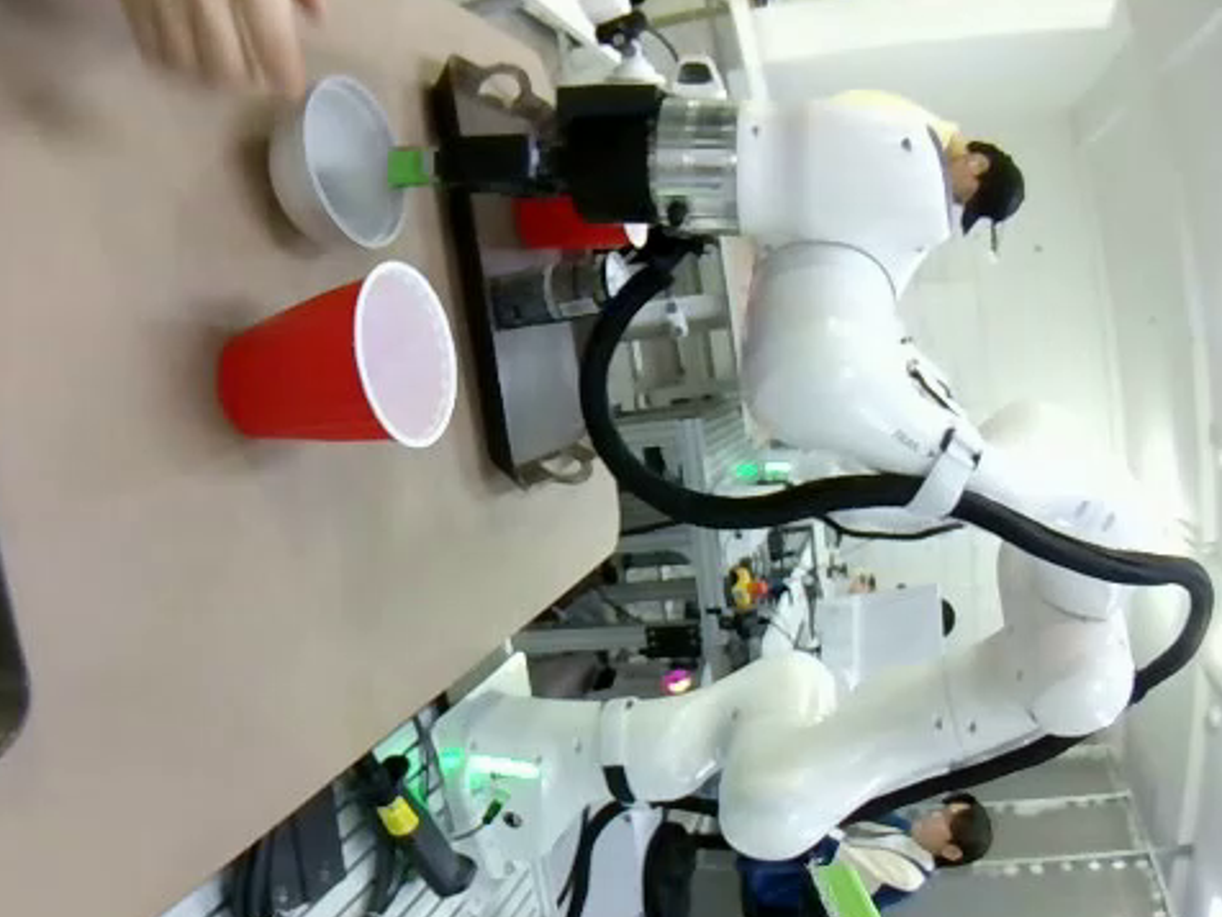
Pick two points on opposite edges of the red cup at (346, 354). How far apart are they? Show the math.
Real size ≈ 14.3 cm
Edge pixels: (222, 354), (453, 354)
Size in the image = 453 - 222 = 231 px
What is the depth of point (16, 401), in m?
0.406
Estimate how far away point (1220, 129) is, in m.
2.659
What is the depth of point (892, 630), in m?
2.170
